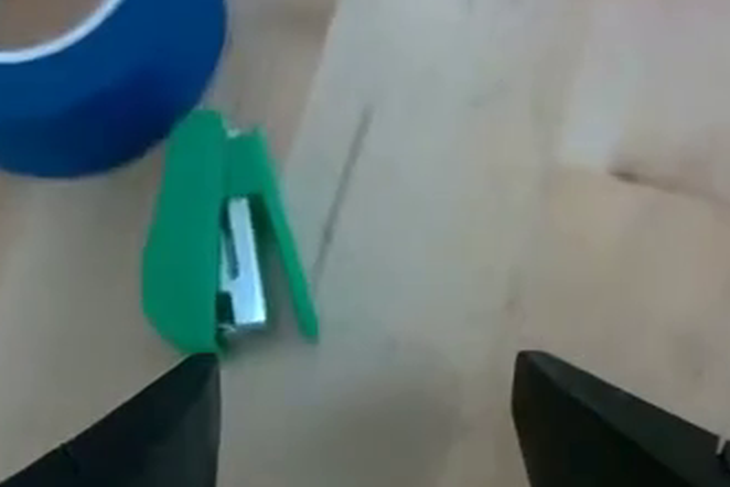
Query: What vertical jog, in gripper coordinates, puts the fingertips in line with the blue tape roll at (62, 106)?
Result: Shift 0.041 metres up.
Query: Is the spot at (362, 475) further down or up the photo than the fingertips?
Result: The spot at (362, 475) is further down in the photo.
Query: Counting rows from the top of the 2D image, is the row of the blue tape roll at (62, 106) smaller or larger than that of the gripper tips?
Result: The row number is smaller for the blue tape roll at (62, 106).
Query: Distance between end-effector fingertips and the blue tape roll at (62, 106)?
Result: The gap is 0.065 metres.
